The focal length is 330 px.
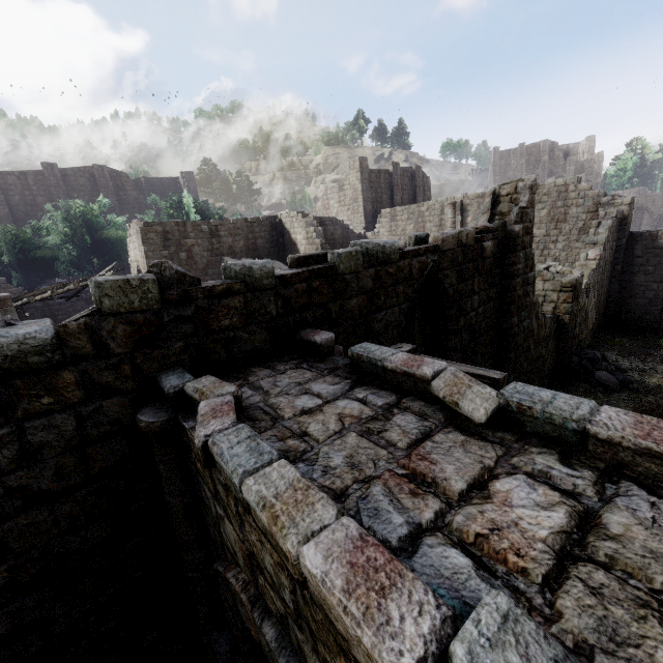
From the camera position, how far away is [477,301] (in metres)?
8.47

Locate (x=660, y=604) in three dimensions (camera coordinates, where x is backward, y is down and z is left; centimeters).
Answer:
(-128, 105, -127)

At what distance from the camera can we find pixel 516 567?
4.83 ft

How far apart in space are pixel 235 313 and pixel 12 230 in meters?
34.0

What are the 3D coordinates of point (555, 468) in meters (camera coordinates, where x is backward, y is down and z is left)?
(-2.01, 0.83, -1.36)

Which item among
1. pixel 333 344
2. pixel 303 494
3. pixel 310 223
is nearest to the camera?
pixel 303 494

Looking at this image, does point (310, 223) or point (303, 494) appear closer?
point (303, 494)

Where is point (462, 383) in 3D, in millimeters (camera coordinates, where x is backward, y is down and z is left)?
(-2680, 423, -1059)

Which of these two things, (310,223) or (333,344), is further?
(310,223)

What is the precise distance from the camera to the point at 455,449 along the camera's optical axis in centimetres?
228

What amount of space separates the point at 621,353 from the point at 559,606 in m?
20.3

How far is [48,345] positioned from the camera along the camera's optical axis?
9.64ft

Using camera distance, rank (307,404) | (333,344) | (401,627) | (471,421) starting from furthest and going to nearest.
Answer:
(333,344) > (307,404) > (471,421) > (401,627)

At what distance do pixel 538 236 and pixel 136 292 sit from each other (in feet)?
81.4

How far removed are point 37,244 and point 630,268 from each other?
4545cm

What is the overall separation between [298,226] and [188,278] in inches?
876

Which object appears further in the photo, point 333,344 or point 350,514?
point 333,344

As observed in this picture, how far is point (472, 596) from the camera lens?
1375mm

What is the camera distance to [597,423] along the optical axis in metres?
2.00

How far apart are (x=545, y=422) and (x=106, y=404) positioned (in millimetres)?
3833

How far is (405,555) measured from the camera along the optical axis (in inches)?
61.9

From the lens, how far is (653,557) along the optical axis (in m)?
1.45

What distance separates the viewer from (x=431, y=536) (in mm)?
1660
